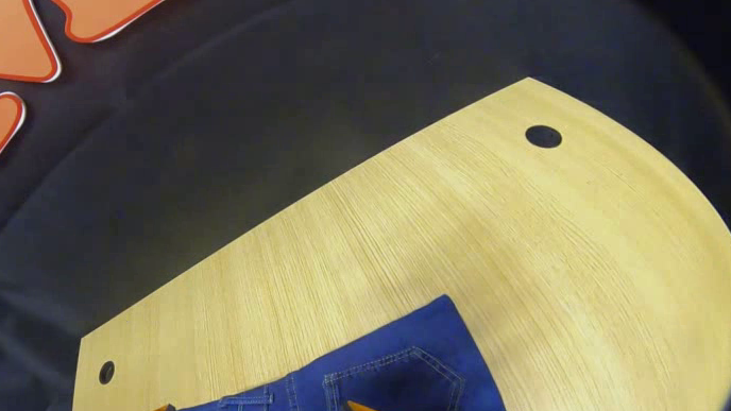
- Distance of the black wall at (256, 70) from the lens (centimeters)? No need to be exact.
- 33 centimeters.
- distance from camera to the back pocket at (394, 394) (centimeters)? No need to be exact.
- 26 centimeters.
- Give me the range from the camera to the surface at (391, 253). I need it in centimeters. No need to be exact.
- 40 centimeters.
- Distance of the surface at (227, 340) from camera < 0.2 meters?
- Nope.
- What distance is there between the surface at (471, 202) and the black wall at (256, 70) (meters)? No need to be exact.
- 0.30 meters.
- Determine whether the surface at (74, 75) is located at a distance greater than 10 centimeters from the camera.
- Yep.
